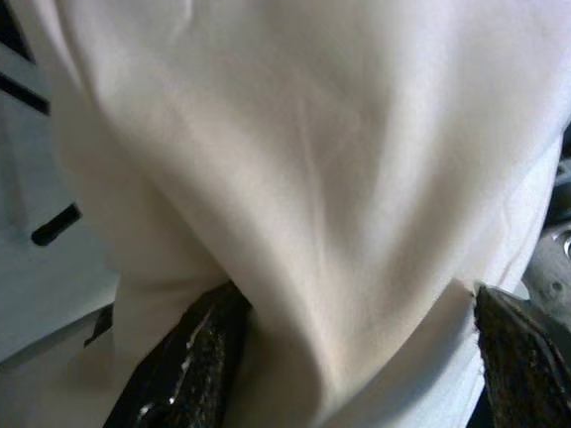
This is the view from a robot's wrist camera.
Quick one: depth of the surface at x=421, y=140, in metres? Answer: 0.082 m
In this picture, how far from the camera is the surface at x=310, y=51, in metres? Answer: 0.078 m
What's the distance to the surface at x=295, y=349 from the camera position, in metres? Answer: 0.081 m
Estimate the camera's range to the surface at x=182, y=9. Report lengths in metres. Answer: 0.074 m
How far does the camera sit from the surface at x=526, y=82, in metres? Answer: 0.087 m
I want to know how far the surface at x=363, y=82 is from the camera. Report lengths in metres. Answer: 0.078 m
